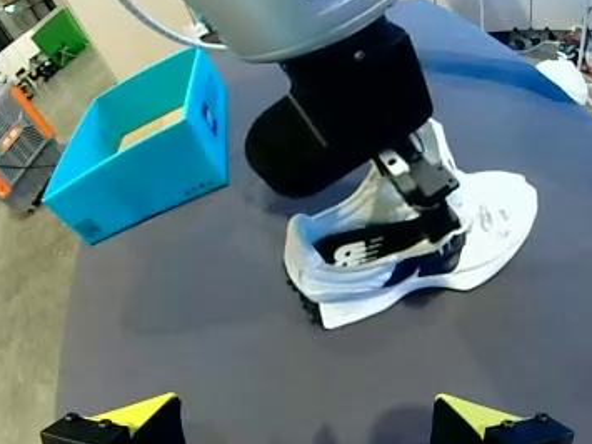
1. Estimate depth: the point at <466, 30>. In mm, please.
706 millimeters
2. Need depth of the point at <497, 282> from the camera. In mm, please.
331 millimeters
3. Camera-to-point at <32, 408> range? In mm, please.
1328 millimeters
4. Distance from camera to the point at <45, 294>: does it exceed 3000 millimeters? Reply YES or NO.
NO
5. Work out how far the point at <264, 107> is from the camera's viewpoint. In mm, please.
682 millimeters
